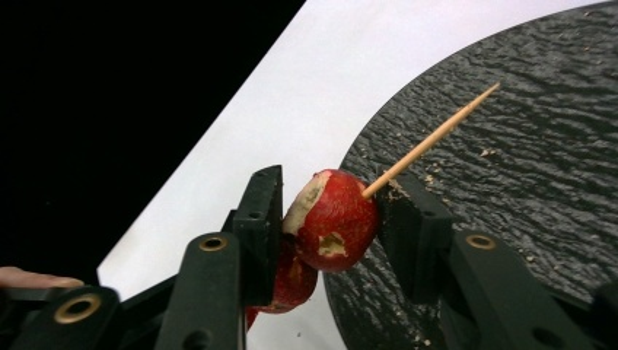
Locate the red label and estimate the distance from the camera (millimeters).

no red label in view

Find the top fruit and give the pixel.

(331, 219)

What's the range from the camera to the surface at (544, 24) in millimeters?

167 mm

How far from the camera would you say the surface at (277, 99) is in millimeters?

377 mm

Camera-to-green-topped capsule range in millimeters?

not found

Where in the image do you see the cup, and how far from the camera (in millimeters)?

not in view

